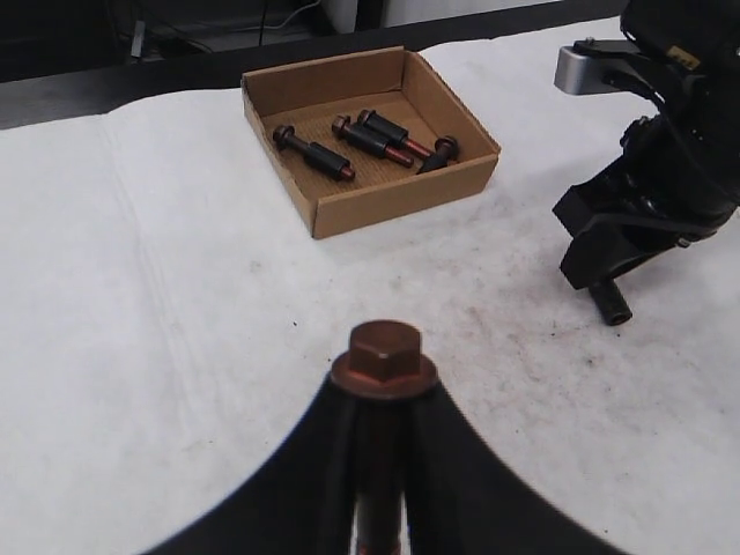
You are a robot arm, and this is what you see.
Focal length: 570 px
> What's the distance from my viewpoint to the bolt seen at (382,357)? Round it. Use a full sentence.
From the lens, the bolt seen at (382,357) is about 10 cm away.
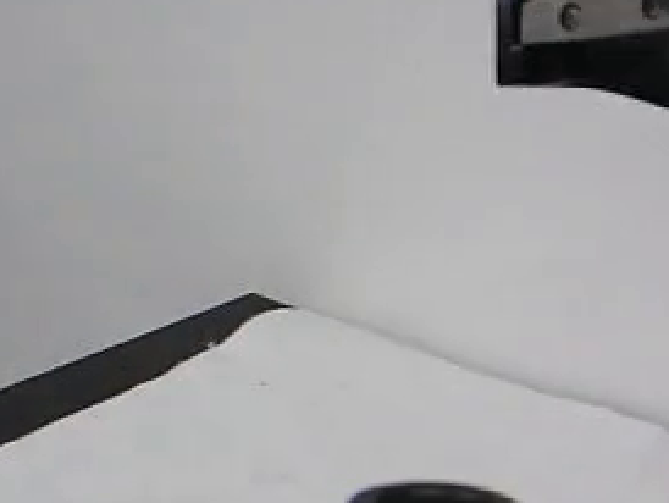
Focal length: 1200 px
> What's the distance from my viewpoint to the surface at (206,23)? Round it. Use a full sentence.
From the lens, the surface at (206,23) is about 86 cm away.
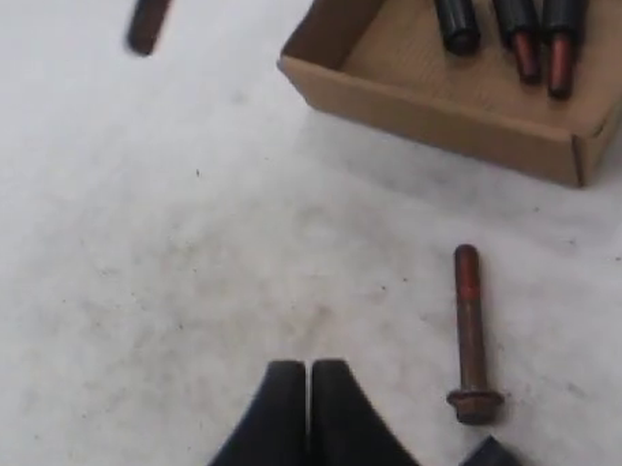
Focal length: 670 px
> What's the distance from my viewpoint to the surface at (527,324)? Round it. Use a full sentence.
From the lens, the surface at (527,324) is about 26 cm away.
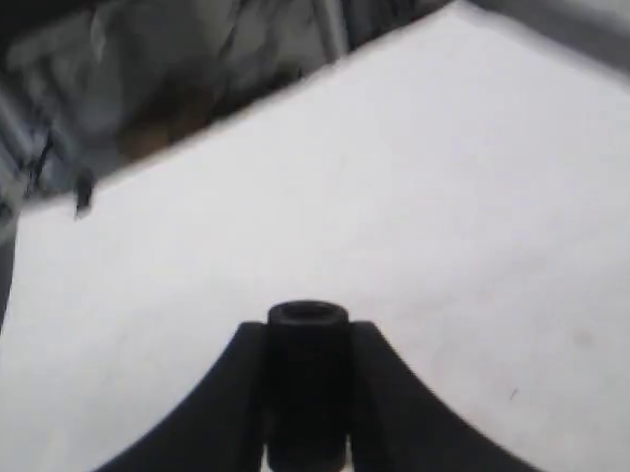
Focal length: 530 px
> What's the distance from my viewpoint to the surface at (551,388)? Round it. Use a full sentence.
From the lens, the surface at (551,388) is about 28 cm away.
